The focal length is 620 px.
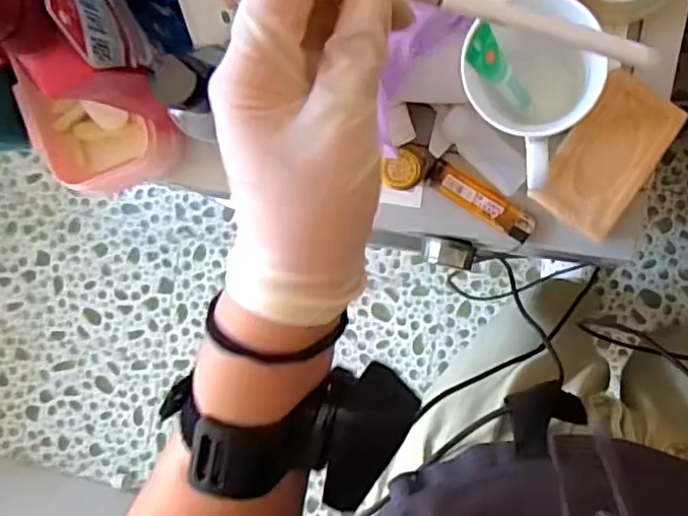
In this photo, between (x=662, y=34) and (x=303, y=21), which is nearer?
(x=303, y=21)

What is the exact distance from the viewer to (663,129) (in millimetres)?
369

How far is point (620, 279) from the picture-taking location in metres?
1.149

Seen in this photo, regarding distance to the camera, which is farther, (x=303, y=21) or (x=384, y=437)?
(x=384, y=437)

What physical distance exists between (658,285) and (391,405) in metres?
1.051

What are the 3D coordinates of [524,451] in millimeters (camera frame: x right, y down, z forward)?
(115, 120, 382)

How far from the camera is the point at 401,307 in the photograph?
4.289ft

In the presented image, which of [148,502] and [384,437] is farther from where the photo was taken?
[148,502]

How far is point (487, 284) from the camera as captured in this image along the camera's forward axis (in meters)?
1.244

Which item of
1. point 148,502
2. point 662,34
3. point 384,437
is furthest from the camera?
point 662,34

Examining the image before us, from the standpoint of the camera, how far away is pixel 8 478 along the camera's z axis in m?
1.570

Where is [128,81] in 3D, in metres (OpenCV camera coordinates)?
(-0.119, -0.104, 0.389)

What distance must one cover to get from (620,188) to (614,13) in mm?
125

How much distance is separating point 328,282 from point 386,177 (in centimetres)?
18.7

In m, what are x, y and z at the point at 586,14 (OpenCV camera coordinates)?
(0.131, -0.132, 0.305)

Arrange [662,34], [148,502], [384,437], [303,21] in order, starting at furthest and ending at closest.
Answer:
[662,34], [148,502], [384,437], [303,21]

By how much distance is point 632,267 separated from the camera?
1.138 meters

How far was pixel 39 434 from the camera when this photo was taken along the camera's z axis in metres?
1.584

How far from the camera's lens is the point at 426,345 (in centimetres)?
130.2

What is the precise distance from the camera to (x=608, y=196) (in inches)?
15.06

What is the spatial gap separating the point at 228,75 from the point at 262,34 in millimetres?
18

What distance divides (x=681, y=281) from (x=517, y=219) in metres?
0.885

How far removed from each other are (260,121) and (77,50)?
186 millimetres
